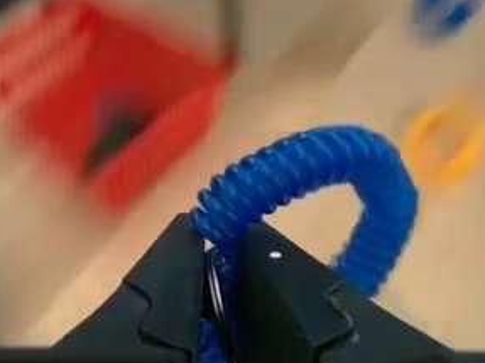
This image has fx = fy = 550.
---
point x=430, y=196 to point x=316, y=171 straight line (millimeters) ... 238
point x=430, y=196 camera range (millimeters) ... 321
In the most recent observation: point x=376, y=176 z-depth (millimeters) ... 109
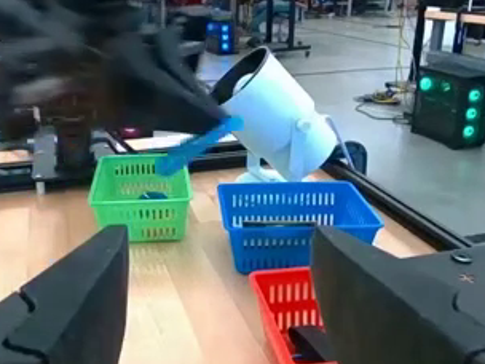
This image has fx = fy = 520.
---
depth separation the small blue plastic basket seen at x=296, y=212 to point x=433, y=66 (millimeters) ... 2977
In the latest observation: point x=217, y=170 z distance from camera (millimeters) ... 803
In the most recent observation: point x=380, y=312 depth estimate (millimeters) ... 83
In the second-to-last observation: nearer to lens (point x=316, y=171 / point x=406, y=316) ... point x=316, y=171
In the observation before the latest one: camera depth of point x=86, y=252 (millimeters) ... 314
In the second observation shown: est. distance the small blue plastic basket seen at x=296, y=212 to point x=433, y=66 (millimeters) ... 3306
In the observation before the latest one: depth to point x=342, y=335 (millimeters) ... 65
